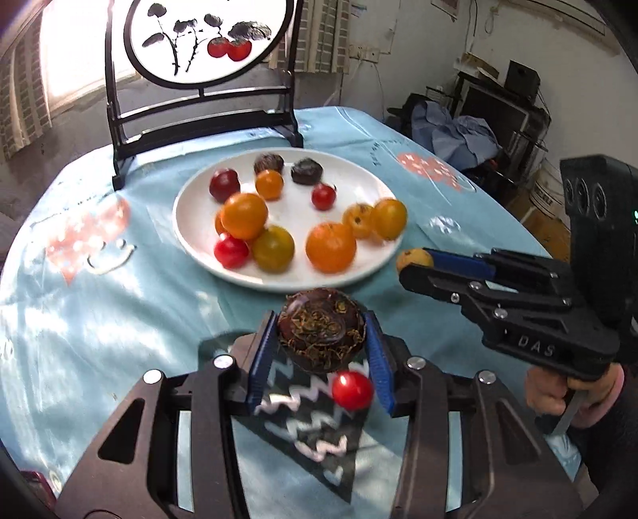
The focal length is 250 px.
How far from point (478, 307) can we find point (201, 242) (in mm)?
231

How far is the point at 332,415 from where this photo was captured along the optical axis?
0.146 metres

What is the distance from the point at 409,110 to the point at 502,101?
2.007ft

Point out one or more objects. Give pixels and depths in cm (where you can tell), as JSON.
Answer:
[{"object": "tablecloth", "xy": [120, 304], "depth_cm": 17.1}, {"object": "dark fruit", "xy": [321, 329], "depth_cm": 10.5}, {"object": "plate", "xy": [191, 236]}]

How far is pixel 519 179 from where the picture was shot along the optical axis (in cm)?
80.7

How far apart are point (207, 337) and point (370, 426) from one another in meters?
0.141

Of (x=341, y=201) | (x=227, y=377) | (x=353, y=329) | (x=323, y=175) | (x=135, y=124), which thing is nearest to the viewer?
(x=227, y=377)

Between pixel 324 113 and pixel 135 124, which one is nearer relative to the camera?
pixel 324 113

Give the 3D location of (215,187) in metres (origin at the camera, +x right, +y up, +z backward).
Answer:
(-0.121, 0.077, -0.262)

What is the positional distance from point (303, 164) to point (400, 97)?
1250 mm

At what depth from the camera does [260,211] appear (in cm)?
19.0

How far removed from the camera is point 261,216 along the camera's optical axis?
0.631 feet

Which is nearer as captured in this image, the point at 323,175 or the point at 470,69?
the point at 323,175

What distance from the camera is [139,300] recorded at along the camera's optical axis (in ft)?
0.585

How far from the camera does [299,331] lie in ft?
0.342

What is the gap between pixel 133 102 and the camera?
0.624m

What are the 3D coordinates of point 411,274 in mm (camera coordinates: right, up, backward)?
(57, -13, -143)

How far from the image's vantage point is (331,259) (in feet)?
0.682
